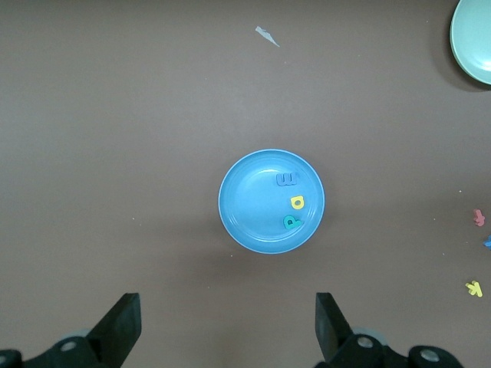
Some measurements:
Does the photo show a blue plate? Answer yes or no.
yes
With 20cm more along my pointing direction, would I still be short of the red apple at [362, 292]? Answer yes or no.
There isn't a red apple in this view.
